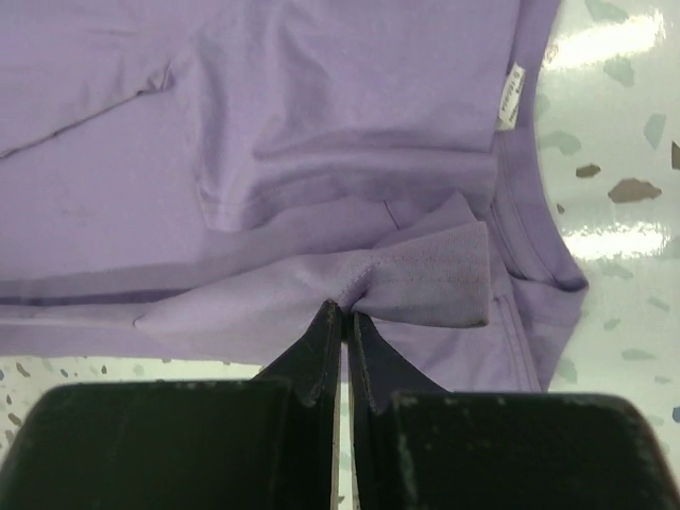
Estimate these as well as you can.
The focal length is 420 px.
Please tell me the depth of the spot at x=469, y=58 as seen from the camera. Answer in mm. Tell me briefly.
=> 202 mm or so.
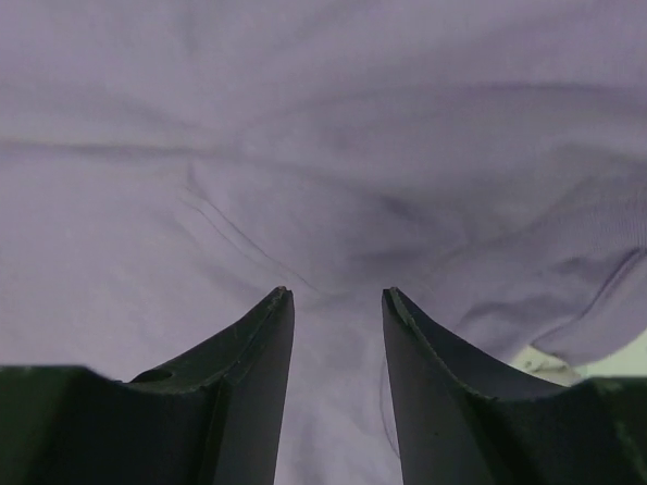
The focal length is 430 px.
Please tell me the depth of the spot at x=633, y=232 as seen from the camera. Answer in mm. Tell me briefly.
=> 156 mm or so.
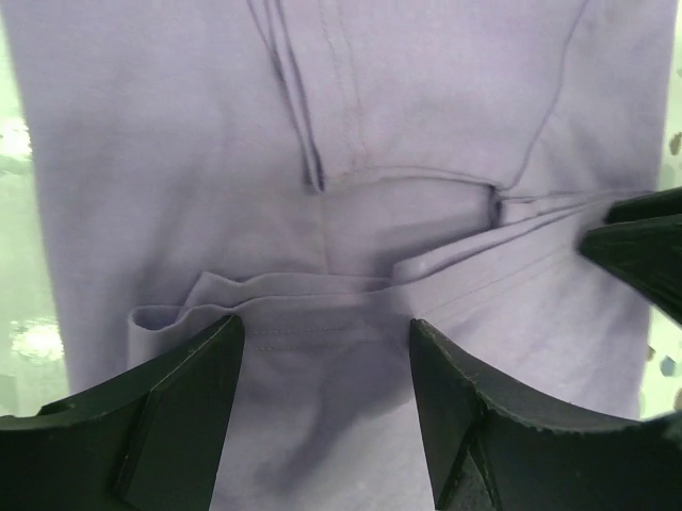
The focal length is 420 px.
Please tell me the depth of the spot at x=122, y=456 as seen from the camera. Answer in mm. Tell me briefly.
=> 68 mm or so.
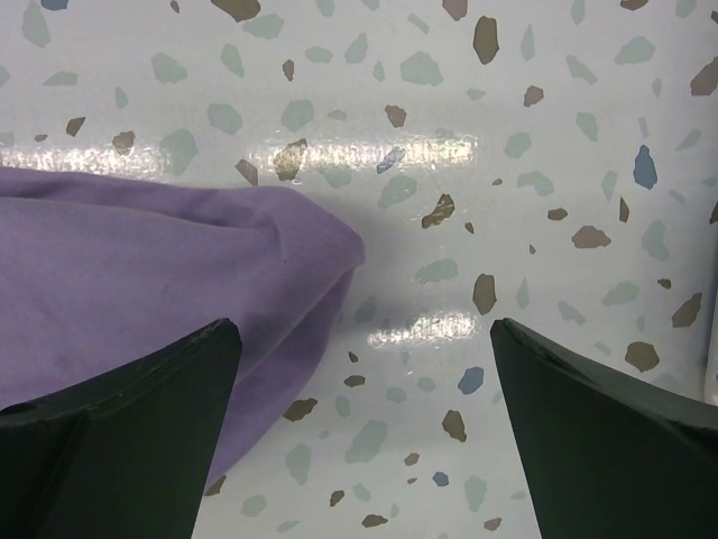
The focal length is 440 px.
Please tell me the depth of the spot at x=401, y=65 as seen from the camera. Answer in mm. Tell me briefly.
=> 199 mm or so.
